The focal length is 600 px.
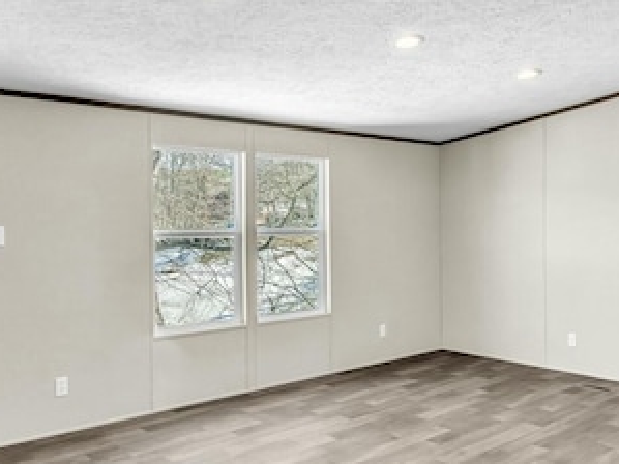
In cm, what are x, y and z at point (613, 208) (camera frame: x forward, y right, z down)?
(491, 261, -20)

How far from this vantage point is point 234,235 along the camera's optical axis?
16.6ft

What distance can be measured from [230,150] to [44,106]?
4.53 feet

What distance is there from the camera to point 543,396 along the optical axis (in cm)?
458

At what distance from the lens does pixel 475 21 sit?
3.19m

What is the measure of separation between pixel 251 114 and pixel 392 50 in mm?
1690

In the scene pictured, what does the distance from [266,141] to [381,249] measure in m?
1.65

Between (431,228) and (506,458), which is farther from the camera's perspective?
(431,228)

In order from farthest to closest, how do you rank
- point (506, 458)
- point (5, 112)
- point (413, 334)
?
point (413, 334) > point (5, 112) > point (506, 458)

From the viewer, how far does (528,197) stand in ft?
18.4

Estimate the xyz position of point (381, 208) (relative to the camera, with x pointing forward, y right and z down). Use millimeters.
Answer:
(6014, 749, -236)

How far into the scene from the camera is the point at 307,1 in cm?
285

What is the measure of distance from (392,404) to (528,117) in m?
2.98

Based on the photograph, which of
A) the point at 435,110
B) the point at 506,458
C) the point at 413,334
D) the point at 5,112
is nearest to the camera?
the point at 506,458

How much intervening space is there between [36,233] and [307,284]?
7.60 feet

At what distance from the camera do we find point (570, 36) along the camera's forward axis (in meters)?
3.48

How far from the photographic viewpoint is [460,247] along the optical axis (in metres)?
6.33

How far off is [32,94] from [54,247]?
3.31 feet

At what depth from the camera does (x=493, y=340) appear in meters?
5.97

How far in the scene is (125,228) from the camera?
14.8 ft

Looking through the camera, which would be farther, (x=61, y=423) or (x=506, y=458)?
(x=61, y=423)

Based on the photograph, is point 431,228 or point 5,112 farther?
point 431,228

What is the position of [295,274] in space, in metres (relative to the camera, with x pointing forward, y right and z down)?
(5.48, -0.11, 0.39)
